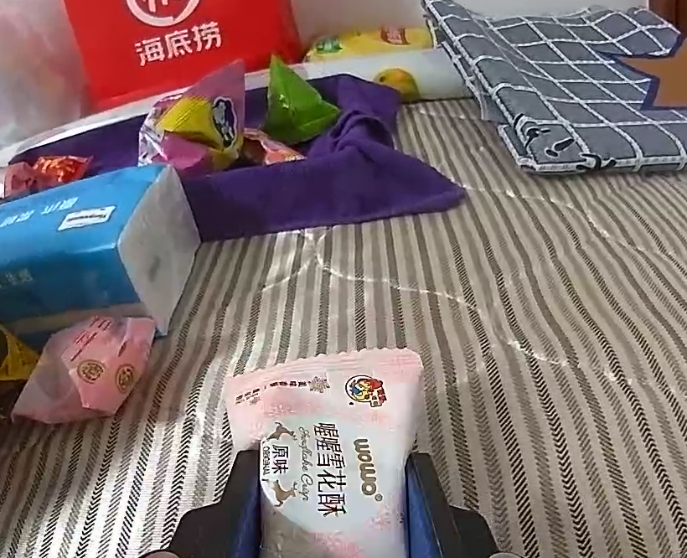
Seen from the camera, which is farther off, the striped bed at (616, 353) or the surface at (297, 307)?
Answer:
the surface at (297, 307)
Point to a pink nougat packet.
Answer:
(328, 470)
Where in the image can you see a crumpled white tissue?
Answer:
no crumpled white tissue visible
